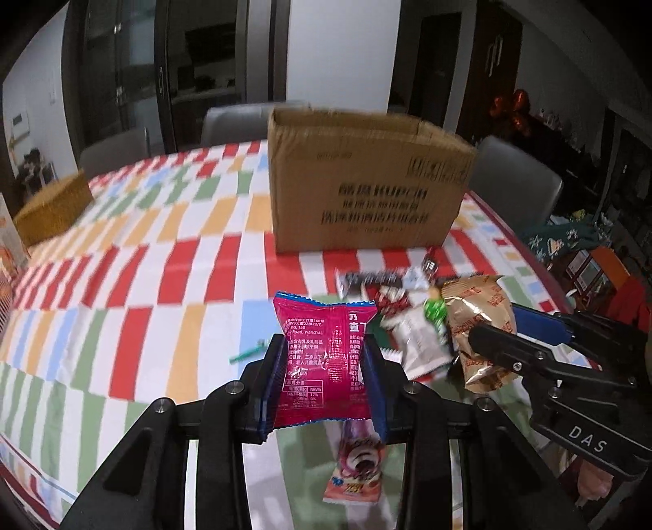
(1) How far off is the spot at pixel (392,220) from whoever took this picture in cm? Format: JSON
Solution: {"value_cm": 28.0}
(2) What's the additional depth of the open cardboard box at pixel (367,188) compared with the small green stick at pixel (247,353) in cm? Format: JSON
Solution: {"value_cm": 3.6}
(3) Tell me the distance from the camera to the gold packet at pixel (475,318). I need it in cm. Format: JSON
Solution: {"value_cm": 12.5}
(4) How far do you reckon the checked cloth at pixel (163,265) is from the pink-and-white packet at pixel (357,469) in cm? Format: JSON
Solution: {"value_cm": 30.7}
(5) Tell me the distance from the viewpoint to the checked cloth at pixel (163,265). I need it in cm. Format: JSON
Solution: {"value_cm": 27.7}
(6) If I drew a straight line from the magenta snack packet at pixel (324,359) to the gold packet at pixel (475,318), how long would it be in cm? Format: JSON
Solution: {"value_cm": 9.1}
